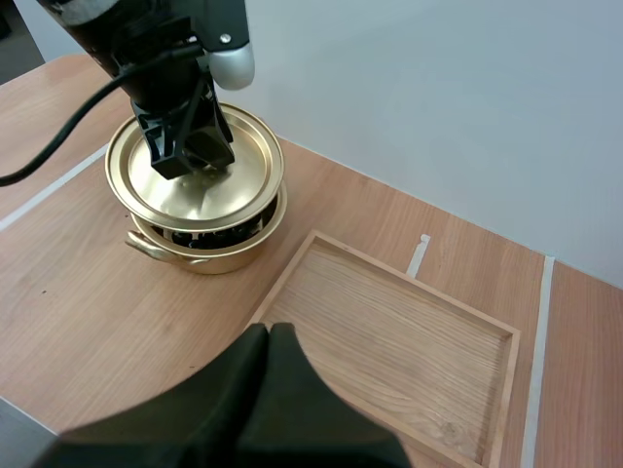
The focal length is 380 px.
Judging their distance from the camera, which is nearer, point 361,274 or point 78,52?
point 361,274

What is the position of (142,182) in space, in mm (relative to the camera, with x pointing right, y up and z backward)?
(-162, 51, -356)

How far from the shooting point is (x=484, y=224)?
525 mm

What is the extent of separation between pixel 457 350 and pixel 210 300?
0.899ft

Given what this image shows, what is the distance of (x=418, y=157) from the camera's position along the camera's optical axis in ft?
1.64

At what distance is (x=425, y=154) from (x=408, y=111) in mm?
63

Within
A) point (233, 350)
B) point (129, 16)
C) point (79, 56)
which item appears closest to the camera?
point (233, 350)

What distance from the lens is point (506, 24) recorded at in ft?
1.15

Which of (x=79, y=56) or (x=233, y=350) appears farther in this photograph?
(x=79, y=56)

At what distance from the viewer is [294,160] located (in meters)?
0.56

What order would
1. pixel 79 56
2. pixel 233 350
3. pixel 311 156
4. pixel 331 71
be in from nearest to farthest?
pixel 233 350
pixel 331 71
pixel 311 156
pixel 79 56

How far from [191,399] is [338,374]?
1.105 feet

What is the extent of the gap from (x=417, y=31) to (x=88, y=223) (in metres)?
0.43

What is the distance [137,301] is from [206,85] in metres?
0.24

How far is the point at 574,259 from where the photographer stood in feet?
1.63

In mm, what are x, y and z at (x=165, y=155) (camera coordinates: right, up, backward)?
(-109, 60, -277)

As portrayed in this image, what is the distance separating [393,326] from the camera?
1.374 ft

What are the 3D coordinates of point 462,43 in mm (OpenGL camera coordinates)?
(150, 195, -379)

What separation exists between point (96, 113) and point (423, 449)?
0.61m

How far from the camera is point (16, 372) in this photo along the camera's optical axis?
347 mm

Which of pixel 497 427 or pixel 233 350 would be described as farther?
pixel 497 427

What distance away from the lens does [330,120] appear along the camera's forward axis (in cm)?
52.6

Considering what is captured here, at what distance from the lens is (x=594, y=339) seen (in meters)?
0.45
